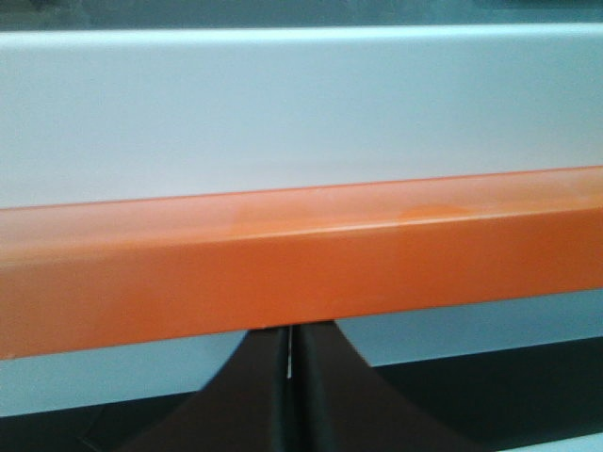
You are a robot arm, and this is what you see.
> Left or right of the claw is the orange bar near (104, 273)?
Left
